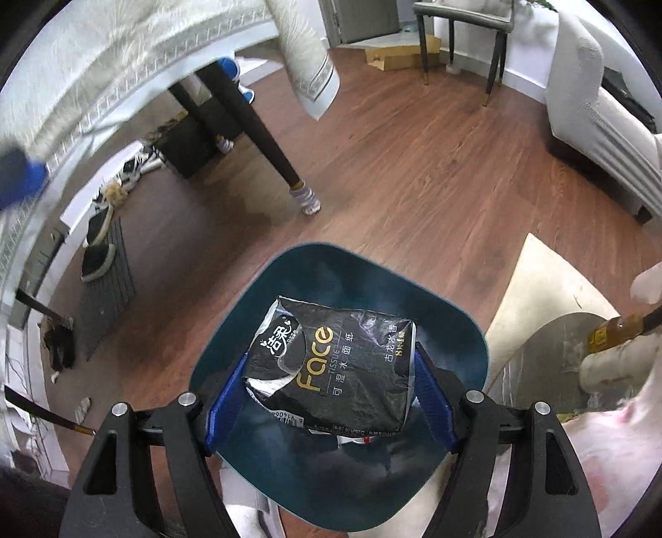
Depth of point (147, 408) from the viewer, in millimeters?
484mm
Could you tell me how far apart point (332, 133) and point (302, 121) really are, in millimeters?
177mm
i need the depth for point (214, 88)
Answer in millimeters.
295mm
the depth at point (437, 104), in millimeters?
773mm
